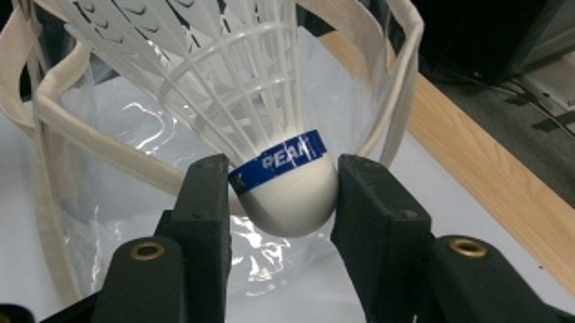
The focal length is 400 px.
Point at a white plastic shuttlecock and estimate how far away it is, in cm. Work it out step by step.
Location: (192, 35)
Edge pixels: (179, 117), (294, 6)
Span in pixels = √((294 − 179)² + (117 − 6)²) = 160 px
Physical span ≈ 4.1 cm
Distance = focal length × physical span ÷ span in pixels = 400 × 4.1 ÷ 160 = 10.2 cm
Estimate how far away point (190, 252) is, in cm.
7.9
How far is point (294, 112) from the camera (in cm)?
10.3
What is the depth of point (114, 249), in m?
0.35
